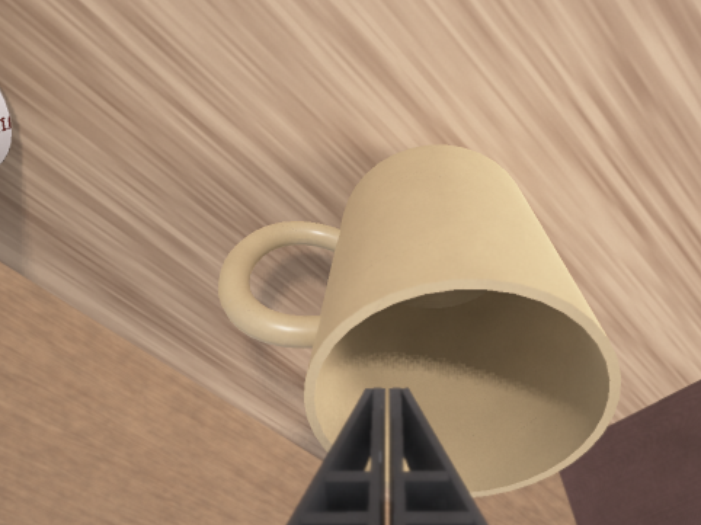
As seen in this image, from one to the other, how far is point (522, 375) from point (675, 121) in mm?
123

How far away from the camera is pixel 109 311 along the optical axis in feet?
0.84

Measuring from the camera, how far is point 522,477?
0.14 m

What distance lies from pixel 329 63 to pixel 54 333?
168.7 centimetres

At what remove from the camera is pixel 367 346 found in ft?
0.63

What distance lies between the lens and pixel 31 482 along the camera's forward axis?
6.617 ft

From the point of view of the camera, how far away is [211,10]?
172mm

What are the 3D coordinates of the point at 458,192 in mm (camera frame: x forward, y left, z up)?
(147, -36, 23)

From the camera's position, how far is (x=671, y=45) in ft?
0.53

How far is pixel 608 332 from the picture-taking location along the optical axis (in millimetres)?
236

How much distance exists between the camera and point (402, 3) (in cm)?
16.4

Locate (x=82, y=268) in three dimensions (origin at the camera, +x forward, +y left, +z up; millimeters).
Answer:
(243, 135, -2)
